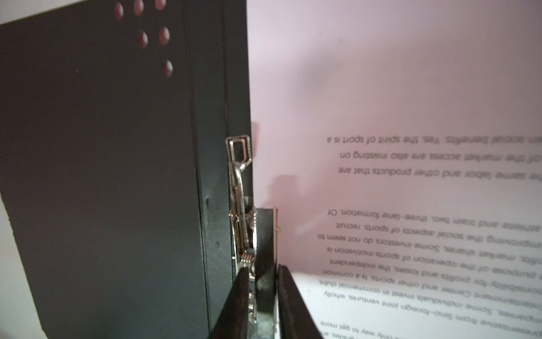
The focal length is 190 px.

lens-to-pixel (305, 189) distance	4 inches
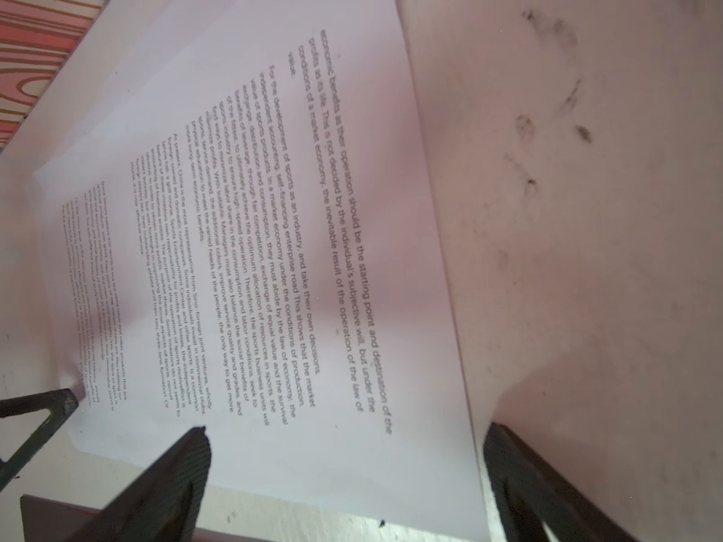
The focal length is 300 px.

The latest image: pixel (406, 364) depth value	4 inches
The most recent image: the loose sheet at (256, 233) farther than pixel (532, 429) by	2 inches
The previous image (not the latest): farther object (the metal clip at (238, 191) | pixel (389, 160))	the metal clip at (238, 191)
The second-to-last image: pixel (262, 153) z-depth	4 inches
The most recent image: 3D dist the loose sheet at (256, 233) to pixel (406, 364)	3 inches
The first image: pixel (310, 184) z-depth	4 inches
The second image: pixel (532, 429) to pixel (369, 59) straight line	5 inches
